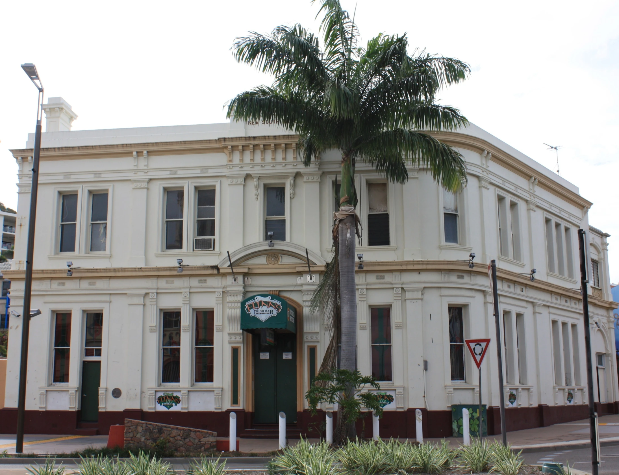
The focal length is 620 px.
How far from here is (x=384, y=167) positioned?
59.2ft

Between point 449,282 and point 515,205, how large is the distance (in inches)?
211

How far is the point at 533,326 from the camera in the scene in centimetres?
2133

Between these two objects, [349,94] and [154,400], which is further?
[154,400]

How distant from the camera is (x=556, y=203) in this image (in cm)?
2445

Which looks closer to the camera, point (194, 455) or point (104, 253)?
point (194, 455)

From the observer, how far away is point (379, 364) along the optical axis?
18.1 metres

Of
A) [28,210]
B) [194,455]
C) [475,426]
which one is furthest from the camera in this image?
[28,210]

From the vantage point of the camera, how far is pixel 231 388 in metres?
18.2

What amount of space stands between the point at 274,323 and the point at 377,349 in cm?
350

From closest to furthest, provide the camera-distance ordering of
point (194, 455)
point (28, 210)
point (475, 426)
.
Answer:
point (194, 455) → point (475, 426) → point (28, 210)

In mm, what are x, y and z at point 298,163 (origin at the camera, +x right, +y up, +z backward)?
(-338, 2264, -19125)

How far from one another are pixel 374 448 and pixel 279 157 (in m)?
11.5

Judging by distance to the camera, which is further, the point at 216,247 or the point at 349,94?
the point at 216,247

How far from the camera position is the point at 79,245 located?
65.2ft

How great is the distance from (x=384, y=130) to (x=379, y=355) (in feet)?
21.3

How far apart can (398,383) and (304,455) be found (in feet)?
30.5

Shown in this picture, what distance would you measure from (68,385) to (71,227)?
16.5 feet

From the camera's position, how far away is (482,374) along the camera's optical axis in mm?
18047

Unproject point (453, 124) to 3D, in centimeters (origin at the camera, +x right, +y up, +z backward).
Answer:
(389, 306, -1689)

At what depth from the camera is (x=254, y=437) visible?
17516 millimetres

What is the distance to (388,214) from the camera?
62.5 ft

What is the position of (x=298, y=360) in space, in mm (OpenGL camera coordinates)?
(-321, -3585, -18172)
